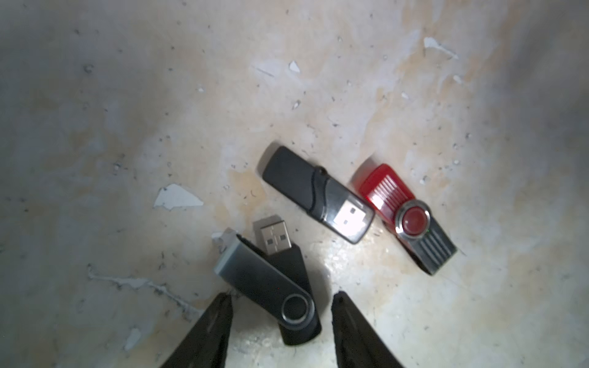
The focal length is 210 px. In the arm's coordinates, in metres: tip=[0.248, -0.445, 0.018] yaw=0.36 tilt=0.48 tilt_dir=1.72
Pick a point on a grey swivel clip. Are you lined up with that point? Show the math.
Grey swivel clip: at (264, 276)
Where the gripper would land: (287, 300)
Error right in the picture ≈ -0.010 m
Error up in the picture ≈ 0.013 m
Picture right, in the arm's axes = (cos(yaw), sin(yaw)) = (cos(0.36), sin(0.36)) = (0.936, 0.352)
Picture up, in the arm's axes = (-sin(yaw), cos(yaw)) = (-0.352, 0.936)
Move = error right × picture right + error up × picture up = -0.010 × (0.936, 0.352) + 0.013 × (-0.352, 0.936) = (-0.014, 0.009) m
New position = tip + move = (0.248, -0.445) + (-0.014, 0.009) = (0.234, -0.436) m
Distance to move = √((-0.014)² + 0.009²) = 0.017 m
Lined up (within 0.02 m)? 0.017 < 0.02, so yes
